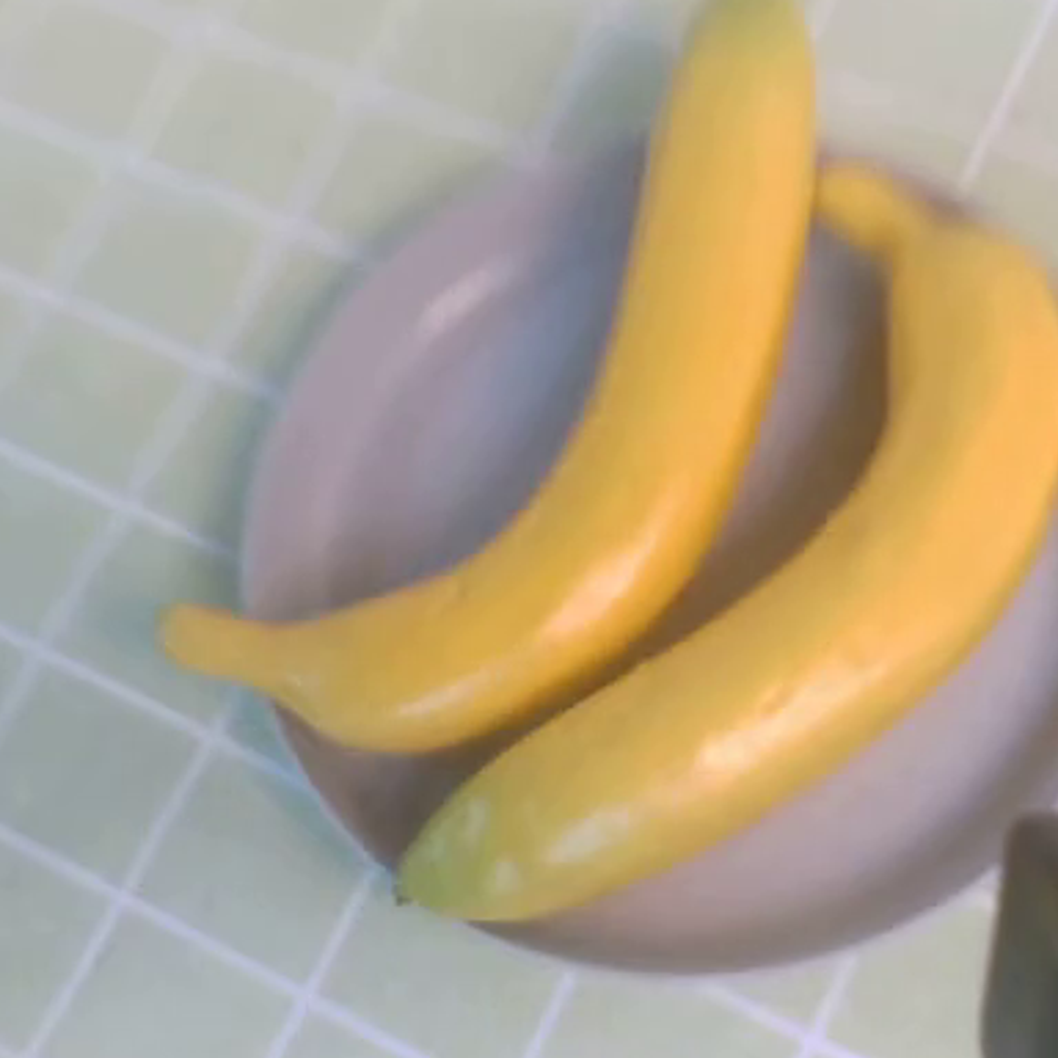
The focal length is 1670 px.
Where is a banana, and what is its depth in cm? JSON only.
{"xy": [775, 692], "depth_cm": 30.3}
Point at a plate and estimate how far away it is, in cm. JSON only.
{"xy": [431, 406], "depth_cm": 37.9}
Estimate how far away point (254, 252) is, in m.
0.410
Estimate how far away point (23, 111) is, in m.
0.435
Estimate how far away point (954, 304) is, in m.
0.331
